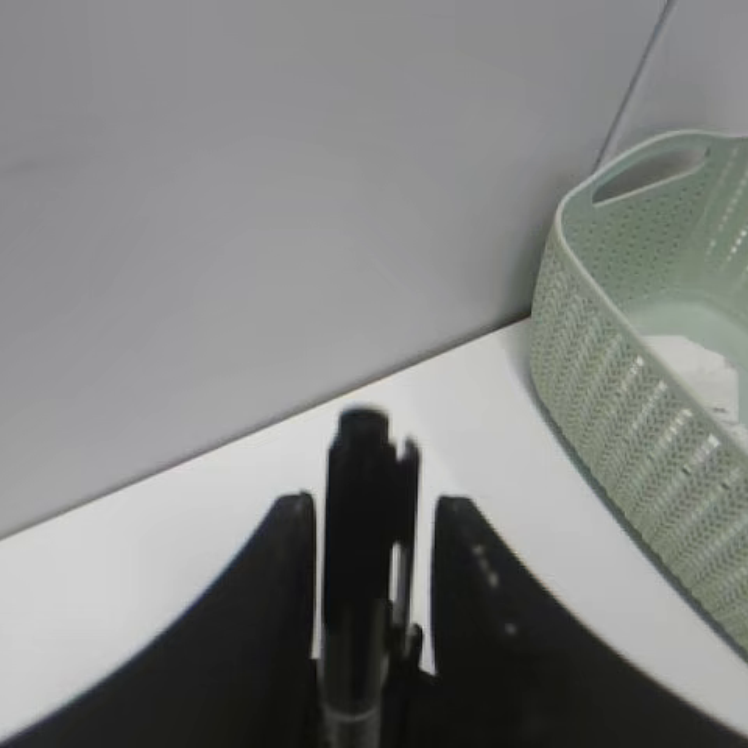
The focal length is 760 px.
Which is nearer the gripper, the basket at (x=667, y=452) or the black pen at (x=363, y=546)? -> the black pen
